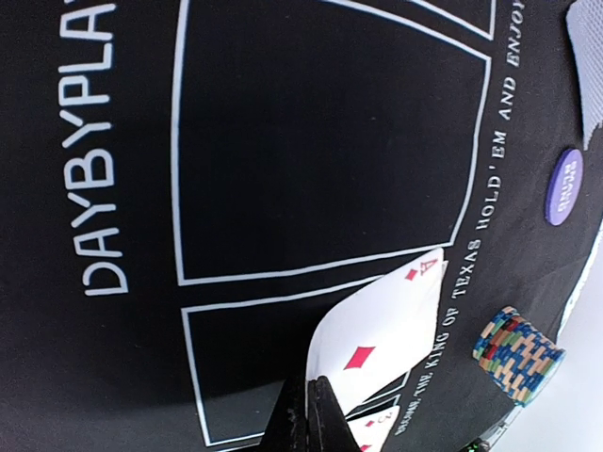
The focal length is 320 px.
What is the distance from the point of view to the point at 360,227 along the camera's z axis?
0.291 feet

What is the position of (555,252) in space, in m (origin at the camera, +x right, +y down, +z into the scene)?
(0.173, 0.019, 0.173)

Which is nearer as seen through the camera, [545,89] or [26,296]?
[26,296]

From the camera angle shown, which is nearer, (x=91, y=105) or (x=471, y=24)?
(x=91, y=105)

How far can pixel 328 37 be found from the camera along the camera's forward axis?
65 millimetres

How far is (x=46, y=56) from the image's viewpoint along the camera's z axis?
0.138 feet

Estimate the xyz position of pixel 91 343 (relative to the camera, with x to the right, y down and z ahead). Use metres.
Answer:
(-0.055, 0.031, 0.067)

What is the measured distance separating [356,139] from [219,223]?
39mm

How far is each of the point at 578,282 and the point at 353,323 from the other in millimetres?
312

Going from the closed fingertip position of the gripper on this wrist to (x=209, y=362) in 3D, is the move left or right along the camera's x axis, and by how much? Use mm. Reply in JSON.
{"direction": "left", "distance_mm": 29}

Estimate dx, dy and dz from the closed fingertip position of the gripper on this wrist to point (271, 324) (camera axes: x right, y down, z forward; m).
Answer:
(-0.010, -0.024, -0.005)

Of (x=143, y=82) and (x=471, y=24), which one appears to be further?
(x=471, y=24)

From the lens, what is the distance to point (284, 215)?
0.077m

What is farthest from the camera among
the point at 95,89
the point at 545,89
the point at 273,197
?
the point at 545,89

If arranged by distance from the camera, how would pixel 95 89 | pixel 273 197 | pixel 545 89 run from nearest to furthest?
1. pixel 95 89
2. pixel 273 197
3. pixel 545 89

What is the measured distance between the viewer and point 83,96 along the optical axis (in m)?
0.049

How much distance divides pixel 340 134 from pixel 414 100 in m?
0.025

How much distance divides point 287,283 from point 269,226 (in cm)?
1.8

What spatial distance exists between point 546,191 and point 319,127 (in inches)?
5.54

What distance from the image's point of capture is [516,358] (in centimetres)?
13.6

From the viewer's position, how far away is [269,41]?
60mm

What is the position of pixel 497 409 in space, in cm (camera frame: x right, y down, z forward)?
(22.2, 21.2, 27.9)

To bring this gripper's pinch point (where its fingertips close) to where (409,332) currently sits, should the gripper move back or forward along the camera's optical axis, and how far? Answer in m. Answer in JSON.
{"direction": "forward", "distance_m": 0.024}

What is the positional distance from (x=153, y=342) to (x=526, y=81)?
0.159 metres

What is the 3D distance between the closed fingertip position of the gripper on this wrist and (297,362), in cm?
1.0

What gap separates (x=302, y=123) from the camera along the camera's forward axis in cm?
7.1

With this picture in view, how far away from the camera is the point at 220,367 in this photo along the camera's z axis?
87 mm
